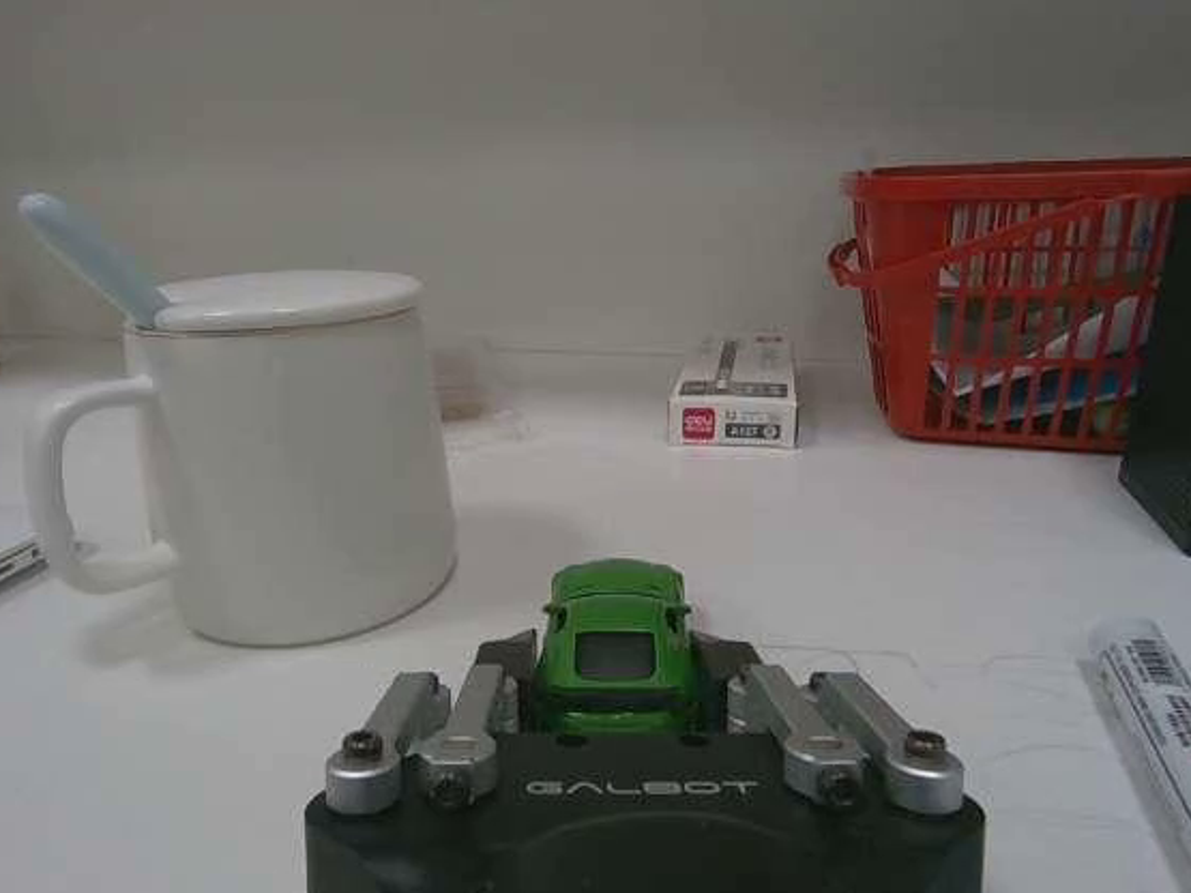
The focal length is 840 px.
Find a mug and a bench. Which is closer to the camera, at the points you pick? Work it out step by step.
Mug: pixel (262, 451), depth ≈ 22.0 cm
Bench: pixel (155, 808), depth ≈ 18.3 cm
Comparison: 18.3 < 22.0
Closer: bench
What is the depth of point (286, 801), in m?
0.183
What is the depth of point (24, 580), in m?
0.286
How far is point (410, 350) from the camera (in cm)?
24.1
